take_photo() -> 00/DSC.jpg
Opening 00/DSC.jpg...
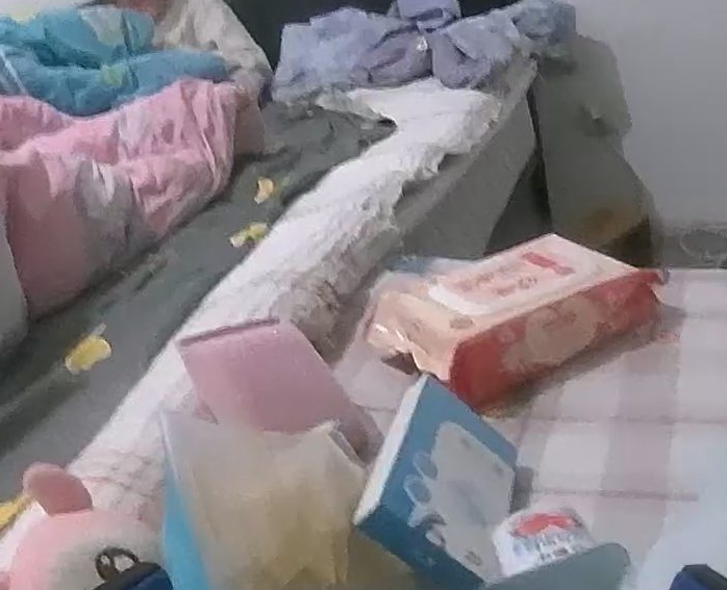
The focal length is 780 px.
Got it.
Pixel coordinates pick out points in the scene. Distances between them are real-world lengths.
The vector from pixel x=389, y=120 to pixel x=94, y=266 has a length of 59 cm.
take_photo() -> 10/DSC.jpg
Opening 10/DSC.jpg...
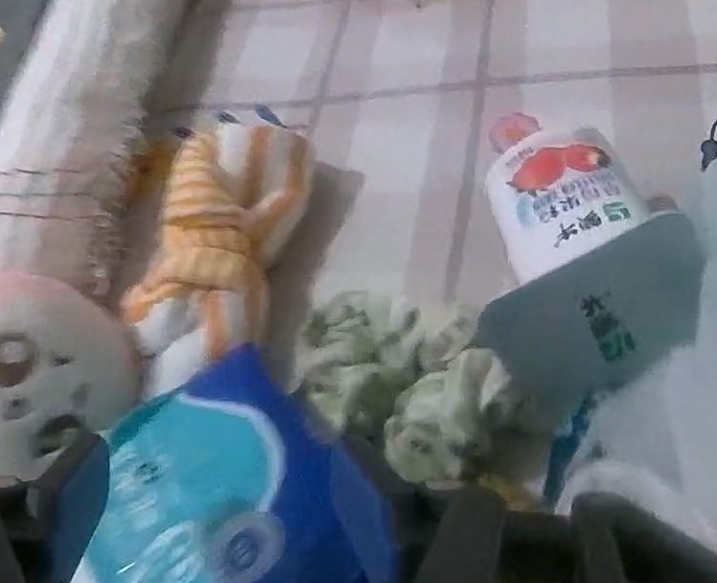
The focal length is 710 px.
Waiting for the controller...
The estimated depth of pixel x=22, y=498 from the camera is 9 cm.
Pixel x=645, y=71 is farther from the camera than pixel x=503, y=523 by 18 cm.
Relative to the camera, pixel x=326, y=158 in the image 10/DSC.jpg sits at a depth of 32 cm.
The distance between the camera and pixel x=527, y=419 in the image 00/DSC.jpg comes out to 47 cm.
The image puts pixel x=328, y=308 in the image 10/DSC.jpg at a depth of 28 cm.
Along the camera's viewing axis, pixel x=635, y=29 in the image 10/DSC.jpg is 28 cm out.
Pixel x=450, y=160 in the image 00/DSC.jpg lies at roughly 105 cm from the camera.
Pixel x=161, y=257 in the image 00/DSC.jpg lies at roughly 87 cm from the camera.
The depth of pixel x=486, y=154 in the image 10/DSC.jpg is 28 cm.
